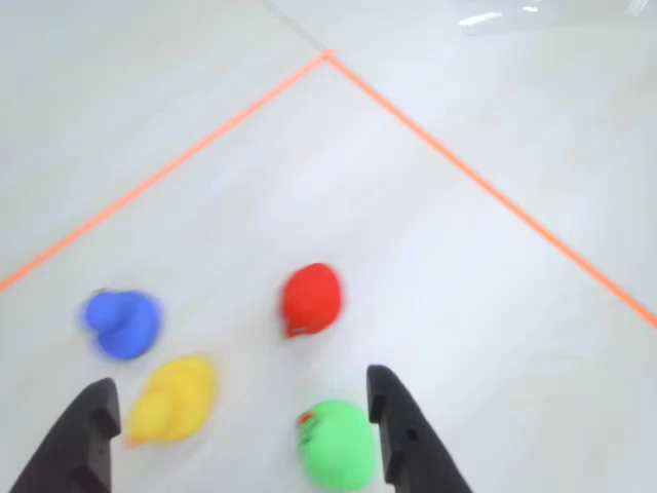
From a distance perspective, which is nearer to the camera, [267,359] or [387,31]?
[267,359]

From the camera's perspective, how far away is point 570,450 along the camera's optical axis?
244 millimetres

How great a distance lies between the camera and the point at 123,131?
1.246ft

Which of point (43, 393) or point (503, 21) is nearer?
point (43, 393)

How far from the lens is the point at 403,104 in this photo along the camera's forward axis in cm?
38.7

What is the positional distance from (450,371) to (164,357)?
22.9cm

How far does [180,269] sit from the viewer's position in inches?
12.88

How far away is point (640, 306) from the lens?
29.1cm

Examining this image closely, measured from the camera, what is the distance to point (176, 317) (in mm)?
309

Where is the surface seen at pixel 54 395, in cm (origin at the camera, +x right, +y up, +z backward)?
(-19.5, -10.0, -28.5)

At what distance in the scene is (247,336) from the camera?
30.1 centimetres

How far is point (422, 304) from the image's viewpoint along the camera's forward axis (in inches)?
12.04

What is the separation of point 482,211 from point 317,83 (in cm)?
22.7

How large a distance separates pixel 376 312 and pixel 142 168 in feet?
0.893

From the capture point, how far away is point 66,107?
39.5 centimetres

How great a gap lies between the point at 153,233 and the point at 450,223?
282 mm

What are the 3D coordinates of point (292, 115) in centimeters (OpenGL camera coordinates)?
(-0.8, 16.8, -38.8)

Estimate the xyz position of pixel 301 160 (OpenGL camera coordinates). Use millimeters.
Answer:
(2, 113, -368)

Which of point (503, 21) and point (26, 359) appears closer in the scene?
point (26, 359)

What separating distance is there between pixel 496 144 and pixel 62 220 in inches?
17.10

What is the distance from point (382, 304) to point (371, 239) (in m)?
0.064
